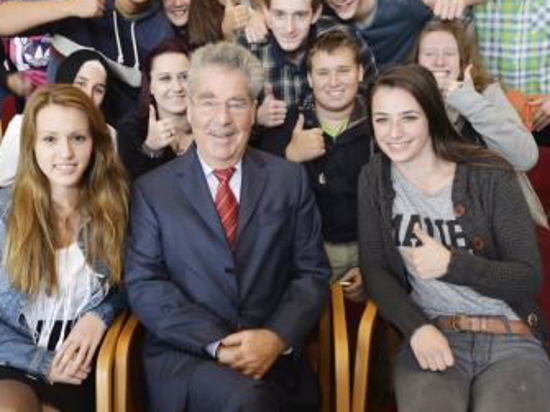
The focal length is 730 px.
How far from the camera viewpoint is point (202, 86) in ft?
6.61

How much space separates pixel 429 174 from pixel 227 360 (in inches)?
30.9

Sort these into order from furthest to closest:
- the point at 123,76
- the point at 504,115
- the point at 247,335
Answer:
the point at 123,76, the point at 504,115, the point at 247,335

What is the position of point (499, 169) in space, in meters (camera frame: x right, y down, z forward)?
(0.62, -0.10, 2.07)

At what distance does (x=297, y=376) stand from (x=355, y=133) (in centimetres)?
87

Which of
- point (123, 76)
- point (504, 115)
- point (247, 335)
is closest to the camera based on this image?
point (247, 335)

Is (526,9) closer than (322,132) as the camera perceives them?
No

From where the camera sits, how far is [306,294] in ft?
6.65

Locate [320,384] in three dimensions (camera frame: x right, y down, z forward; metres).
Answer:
(0.13, 0.52, 2.14)

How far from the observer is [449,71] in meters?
2.49

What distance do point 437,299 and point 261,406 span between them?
66 cm

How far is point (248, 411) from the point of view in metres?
1.67

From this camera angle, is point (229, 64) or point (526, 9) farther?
point (526, 9)

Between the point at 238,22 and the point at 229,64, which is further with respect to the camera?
the point at 238,22

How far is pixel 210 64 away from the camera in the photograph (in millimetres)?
2028

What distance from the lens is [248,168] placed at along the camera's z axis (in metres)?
2.08

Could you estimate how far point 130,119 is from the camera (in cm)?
263

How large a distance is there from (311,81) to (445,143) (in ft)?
1.89

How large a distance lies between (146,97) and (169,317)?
40.5 inches

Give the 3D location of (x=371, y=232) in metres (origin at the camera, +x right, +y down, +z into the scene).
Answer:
(0.28, 0.08, 2.13)

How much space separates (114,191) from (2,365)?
56 cm

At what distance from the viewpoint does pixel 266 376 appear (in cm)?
193

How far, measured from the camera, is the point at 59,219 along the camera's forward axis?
203cm
